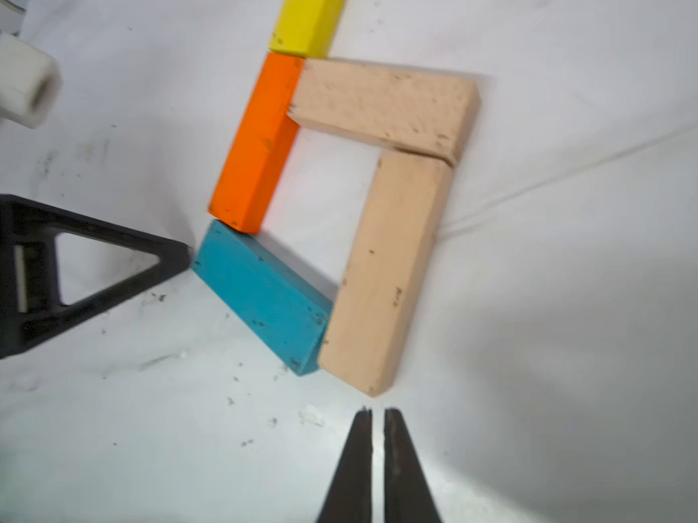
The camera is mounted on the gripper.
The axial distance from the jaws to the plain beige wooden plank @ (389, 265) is 5.6 cm.
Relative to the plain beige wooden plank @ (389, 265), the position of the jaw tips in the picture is lower.
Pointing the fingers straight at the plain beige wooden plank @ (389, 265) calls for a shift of 0.5 cm right and 1.8 cm up.
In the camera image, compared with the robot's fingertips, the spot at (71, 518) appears lower.
